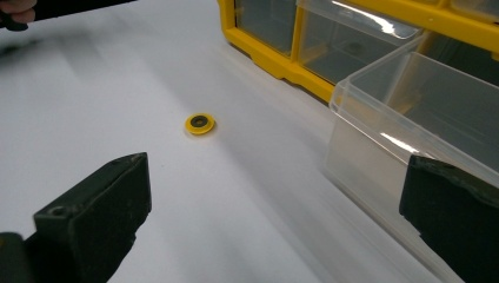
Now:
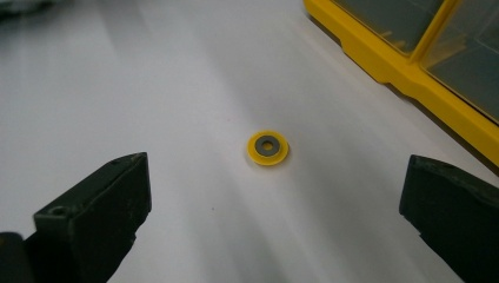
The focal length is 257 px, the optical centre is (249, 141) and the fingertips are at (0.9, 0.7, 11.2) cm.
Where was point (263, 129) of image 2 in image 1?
[195, 112]
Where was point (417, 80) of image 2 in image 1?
[297, 72]
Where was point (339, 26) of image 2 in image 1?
[248, 46]
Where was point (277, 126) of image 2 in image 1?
[206, 110]
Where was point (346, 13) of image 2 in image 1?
[252, 37]
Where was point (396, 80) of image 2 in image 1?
[286, 74]
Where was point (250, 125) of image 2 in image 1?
[186, 112]
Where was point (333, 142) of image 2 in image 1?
[248, 116]
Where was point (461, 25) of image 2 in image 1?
[320, 37]
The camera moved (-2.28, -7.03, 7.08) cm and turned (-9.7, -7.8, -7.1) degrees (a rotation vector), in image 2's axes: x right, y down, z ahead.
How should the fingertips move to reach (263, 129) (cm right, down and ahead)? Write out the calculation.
Same point in image 1: (195, 112)
Lens distortion: small
Without the rotation = (195, 112) rotated by (9.7, 7.8, 7.1) degrees = (236, 63)
Shift in y = 63 − 129 = -66 px
Pixels from centre = 63 − 141 = -78 px
Depth = (focal length × move down − pixels from centre × move ahead) ÷ shift = (257 × (-7.03) − (-78) × 7.08) ÷ (-66) = (-1806.71 − (-552.24)) ÷ (-66) = -1254.47 ÷ (-66) = 19.0 cm
Right of the camera = (x − centre x) × depth ÷ focal length = (263 − 249) × 19.0 ÷ 257 = 1.0 cm
Down from the camera = (y − centre y) × depth ÷ focal length = (129 − 141) × 19.0 ÷ 257 = -0.9 cm
From the fingertips = (right, down, depth) − fingertips = (1.0, -0.9, 19.0) − (0.9, 0.7, 11.2) = (0.1, -1.6, 7.8) cm
Between the fingers? no
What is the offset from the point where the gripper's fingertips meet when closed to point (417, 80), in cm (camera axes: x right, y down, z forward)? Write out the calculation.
Same point in image 1: (297, 72)
Lens distortion: small
Without the rotation = (297, 72) rotated by (9.7, 7.8, 7.1) degrees = (351, 28)
Shift in x = 351 − 417 = -66 px
Pixels from centre = 351 − 249 = 102 px
Depth = (focal length × move right − pixels from centre × move ahead) ÷ shift = (257 × (-2.28) − 102 × 7.08) ÷ (-66) = (-585.96 − 722.16) ÷ (-66) = -1308.12 ÷ (-66) = 19.8 cm
Right of the camera ≈ 13.1 cm
Down from the camera ≈ -4.7 cm
From the fingertips = (right, down, depth) − fingertips = (13.1, -4.7, 19.8) − (0.9, 0.7, 11.2) = (12.2, -5.4, 8.6) cm
Between the fingers? no
